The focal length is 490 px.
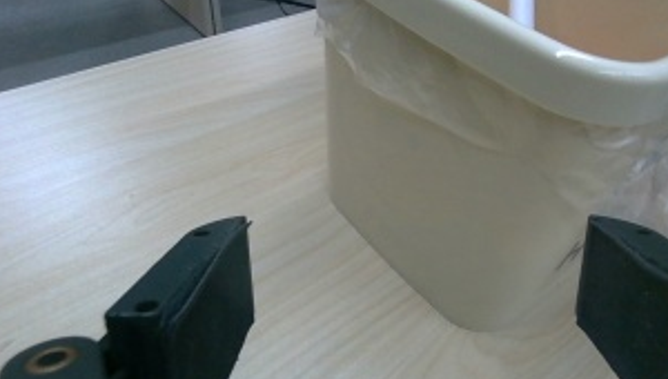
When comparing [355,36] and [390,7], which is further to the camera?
[355,36]

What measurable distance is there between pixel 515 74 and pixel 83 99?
0.32m

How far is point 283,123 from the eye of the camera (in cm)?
35.0

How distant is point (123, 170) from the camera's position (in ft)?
1.01

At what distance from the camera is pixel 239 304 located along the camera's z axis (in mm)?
95

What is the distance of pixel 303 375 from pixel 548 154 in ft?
0.47

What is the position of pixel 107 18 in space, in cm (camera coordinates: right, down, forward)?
(-78.6, -59.5, 180.5)

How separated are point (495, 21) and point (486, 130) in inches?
1.42

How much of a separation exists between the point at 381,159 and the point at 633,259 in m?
0.15

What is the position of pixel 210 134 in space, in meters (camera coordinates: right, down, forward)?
(-0.082, -0.036, 0.338)

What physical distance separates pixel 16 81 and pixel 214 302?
67.32 inches

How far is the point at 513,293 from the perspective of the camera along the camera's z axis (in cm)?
20.7

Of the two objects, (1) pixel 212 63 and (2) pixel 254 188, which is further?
(1) pixel 212 63

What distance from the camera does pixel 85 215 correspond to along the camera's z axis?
280mm

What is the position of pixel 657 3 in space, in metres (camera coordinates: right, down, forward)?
(0.163, -0.094, 0.231)

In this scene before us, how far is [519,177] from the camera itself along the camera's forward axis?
0.530 feet

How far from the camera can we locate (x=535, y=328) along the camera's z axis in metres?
0.24

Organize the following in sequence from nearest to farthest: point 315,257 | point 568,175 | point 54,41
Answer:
point 568,175, point 315,257, point 54,41

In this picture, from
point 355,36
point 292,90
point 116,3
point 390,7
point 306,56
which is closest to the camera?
point 390,7

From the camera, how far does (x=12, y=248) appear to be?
0.860 ft

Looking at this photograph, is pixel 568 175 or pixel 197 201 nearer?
pixel 568 175

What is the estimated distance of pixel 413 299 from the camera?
9.69 inches
